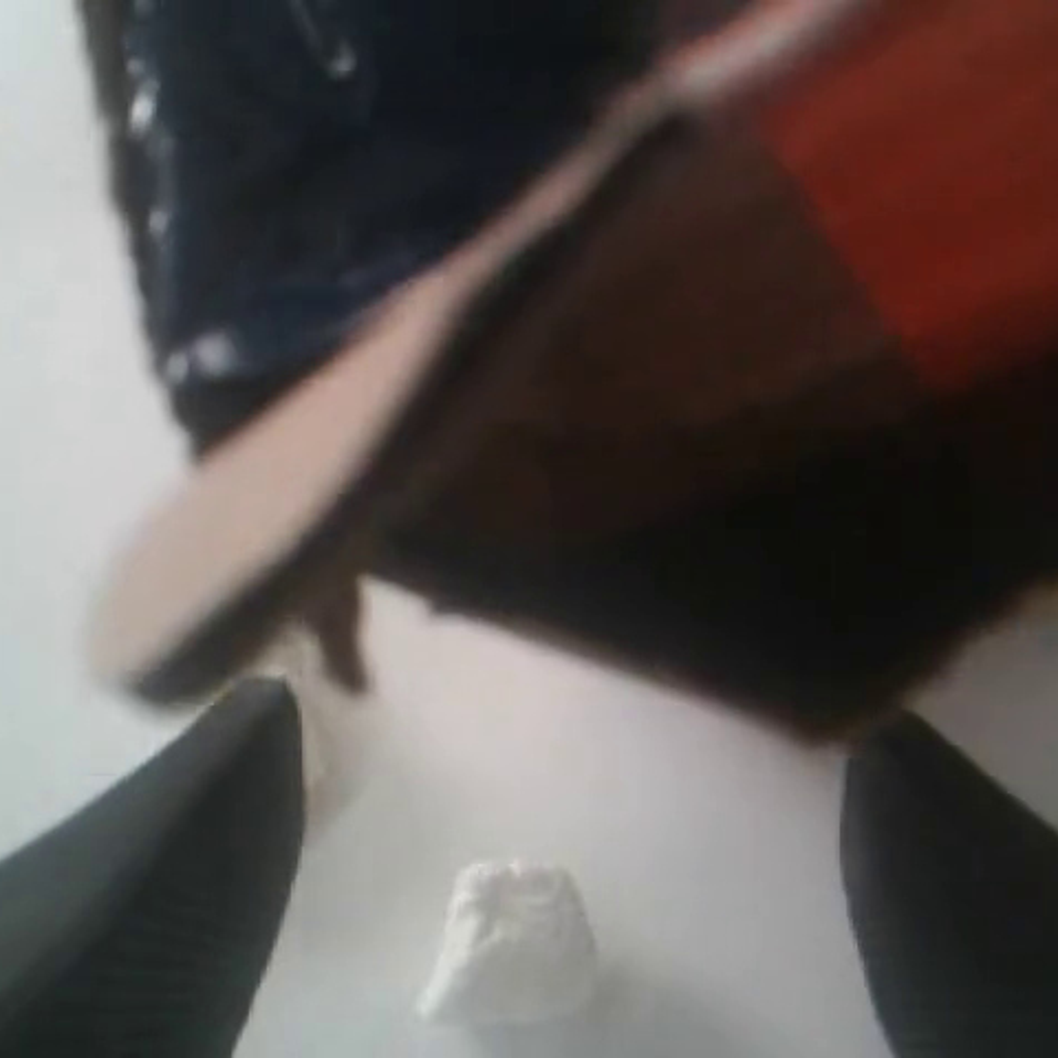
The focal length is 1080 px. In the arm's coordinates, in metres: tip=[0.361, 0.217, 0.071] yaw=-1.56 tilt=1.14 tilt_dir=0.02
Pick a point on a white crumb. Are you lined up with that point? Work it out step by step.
White crumb: pixel (508, 946)
Spot straight below the gripper: (571, 924)
Gap right in the image ≈ -0.009 m
Gap up in the image ≈ -0.003 m
Image right, in the arm's axes = (cos(yaw), sin(yaw)) = (cos(-1.56), sin(-1.56)) = (0.011, -1.000)
Image up, in the arm's axes = (-sin(yaw), cos(yaw)) = (1.000, 0.011)
Move = gap right · image right + gap up · image up = -0.009 · (0.011, -1.000) + (-0.003) · (1.000, 0.011) = (-0.003, 0.009) m
New position = tip + move = (0.361, 0.217) + (-0.003, 0.009) = (0.358, 0.226) m
Distance to move = √((-0.003)² + 0.009²) = 0.009 m
Lined up (within 0.02 m)? 0.009 < 0.02, so yes
